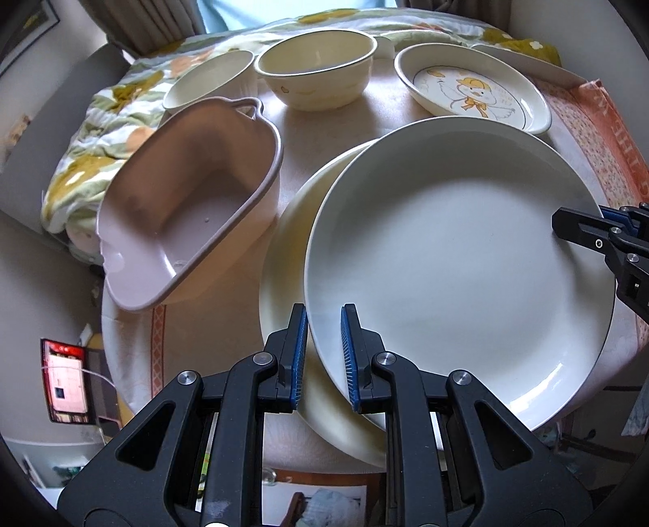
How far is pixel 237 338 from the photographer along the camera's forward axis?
151mm

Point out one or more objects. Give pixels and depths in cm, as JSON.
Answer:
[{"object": "pink tub", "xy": [182, 211], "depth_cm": 20.0}, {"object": "cream plate", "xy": [283, 292], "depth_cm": 12.5}, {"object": "duck plate", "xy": [470, 89], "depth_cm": 20.3}, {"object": "white plate", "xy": [458, 279], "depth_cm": 12.6}]

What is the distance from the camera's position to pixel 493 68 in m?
0.192

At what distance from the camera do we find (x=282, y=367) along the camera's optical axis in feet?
0.248

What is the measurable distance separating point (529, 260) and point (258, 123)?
0.186m

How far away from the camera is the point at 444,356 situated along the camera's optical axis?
111mm

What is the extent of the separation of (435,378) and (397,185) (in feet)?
0.347

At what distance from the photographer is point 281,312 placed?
12.1cm

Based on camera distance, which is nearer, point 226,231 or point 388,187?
point 226,231

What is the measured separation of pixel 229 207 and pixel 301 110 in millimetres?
114

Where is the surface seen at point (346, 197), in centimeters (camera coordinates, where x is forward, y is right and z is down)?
(13.3, 1.2, -2.7)

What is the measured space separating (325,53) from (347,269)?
23.4 cm

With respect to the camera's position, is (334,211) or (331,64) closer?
(334,211)

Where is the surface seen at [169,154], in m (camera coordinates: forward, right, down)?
(0.180, -0.138, -0.083)

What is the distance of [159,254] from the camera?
183 mm

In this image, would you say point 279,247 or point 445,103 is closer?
point 279,247

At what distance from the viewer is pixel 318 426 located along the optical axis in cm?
9.8

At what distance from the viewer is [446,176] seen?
0.448 feet
